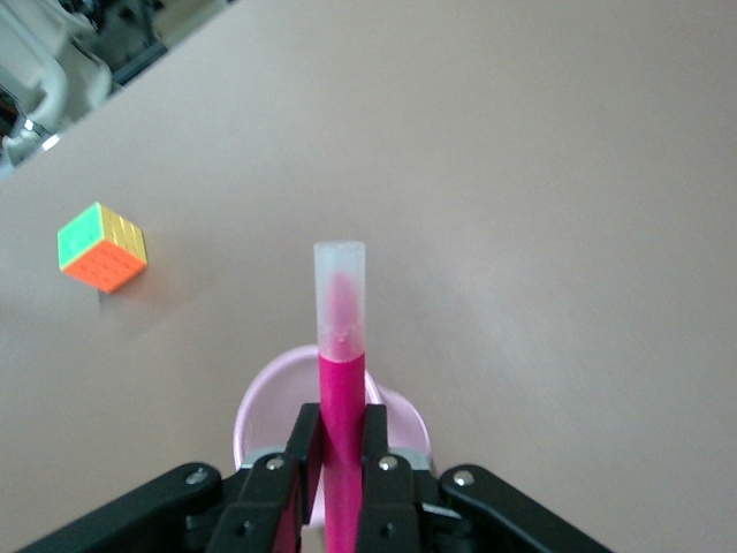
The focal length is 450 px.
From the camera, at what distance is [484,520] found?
0.098 m

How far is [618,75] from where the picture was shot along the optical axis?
1.195 feet

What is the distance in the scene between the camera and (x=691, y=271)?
0.928 feet

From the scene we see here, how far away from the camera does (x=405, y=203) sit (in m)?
0.396

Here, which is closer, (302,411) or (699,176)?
(302,411)

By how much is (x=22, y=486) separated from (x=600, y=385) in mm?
524

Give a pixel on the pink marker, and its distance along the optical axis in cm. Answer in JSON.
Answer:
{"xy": [342, 380], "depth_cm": 14.0}

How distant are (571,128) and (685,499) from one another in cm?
27.1

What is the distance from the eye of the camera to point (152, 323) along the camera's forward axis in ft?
1.503

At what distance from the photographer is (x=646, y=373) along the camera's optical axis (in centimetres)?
26.9

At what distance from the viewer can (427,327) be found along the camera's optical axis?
1.110 feet

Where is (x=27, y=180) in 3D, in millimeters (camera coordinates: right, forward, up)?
(-555, 713, 163)

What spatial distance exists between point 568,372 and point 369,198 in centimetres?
22.6

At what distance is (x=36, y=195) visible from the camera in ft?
2.221

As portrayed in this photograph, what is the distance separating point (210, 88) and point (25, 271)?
351mm

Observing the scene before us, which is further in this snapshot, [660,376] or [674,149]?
[674,149]

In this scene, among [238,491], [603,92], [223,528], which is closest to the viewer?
[223,528]

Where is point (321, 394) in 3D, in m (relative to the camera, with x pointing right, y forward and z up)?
(-0.016, 0.147, -0.037)
